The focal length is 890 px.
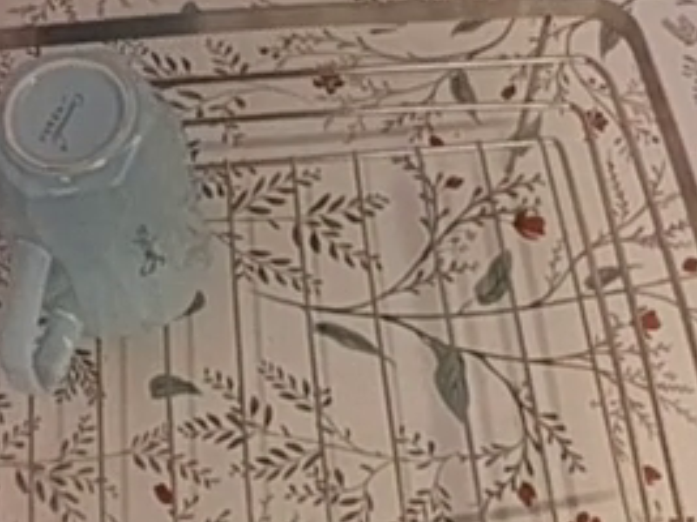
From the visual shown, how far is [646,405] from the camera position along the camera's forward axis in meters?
0.394

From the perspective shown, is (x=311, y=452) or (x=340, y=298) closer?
(x=311, y=452)

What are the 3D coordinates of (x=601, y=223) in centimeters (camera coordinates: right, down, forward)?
(12.6, -1.7, 43.1)

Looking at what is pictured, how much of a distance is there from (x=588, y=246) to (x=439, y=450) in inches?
4.90

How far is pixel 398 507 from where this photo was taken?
372 millimetres

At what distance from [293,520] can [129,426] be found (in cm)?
8.2

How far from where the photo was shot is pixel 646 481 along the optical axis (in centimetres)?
37.9

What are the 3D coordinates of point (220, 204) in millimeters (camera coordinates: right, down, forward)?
(-62, -27, 427)

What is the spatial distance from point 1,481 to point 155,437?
0.073 metres

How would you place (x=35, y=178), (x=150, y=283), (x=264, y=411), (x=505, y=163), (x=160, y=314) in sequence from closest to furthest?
1. (x=35, y=178)
2. (x=150, y=283)
3. (x=160, y=314)
4. (x=264, y=411)
5. (x=505, y=163)

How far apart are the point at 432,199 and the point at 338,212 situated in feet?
0.152

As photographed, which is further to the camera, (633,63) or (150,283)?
(633,63)

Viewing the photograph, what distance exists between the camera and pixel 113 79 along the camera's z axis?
29.0 cm

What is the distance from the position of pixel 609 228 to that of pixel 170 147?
232 millimetres

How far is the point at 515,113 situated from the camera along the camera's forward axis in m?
0.455

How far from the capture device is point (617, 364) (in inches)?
15.78

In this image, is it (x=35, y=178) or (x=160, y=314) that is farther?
(x=160, y=314)

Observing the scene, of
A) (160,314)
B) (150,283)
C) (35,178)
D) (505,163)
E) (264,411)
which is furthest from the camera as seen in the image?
(505,163)

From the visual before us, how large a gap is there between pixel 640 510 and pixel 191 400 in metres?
0.204

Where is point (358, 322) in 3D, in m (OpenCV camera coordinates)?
(0.005, 0.028, 0.406)

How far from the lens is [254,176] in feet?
1.421

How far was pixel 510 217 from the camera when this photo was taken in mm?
430

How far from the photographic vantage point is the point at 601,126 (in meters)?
0.453
